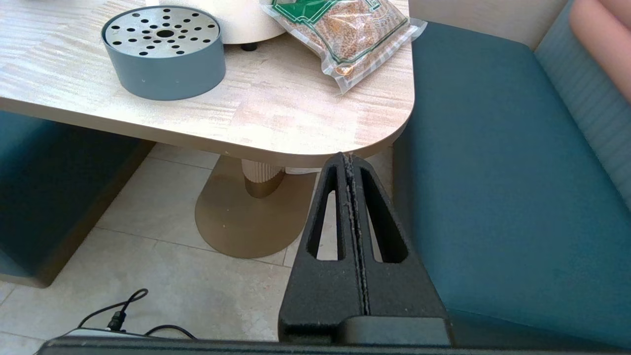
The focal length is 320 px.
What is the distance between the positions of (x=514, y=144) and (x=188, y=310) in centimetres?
95.1

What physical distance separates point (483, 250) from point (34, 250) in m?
1.01

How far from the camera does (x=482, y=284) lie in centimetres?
54.2

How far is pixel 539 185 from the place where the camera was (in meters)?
0.69

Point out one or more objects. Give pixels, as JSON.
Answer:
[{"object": "cable", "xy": [121, 315]}]

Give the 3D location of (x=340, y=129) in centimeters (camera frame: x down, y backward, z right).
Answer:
(-5.1, -33.5, 2.4)

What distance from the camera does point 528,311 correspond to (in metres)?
0.52

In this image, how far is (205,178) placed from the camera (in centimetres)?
114.5

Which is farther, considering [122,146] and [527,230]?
[122,146]

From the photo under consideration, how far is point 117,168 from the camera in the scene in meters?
1.00

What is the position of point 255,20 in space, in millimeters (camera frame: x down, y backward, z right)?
(-196, -393, -77)

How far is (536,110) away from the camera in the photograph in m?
0.86

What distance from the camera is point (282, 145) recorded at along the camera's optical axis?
12.34 inches

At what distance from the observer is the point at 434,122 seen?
0.80 metres

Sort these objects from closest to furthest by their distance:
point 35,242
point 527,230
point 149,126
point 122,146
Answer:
1. point 149,126
2. point 527,230
3. point 35,242
4. point 122,146

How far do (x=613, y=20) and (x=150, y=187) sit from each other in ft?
4.81

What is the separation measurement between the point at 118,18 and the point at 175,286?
0.76 m

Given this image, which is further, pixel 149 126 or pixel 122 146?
pixel 122 146
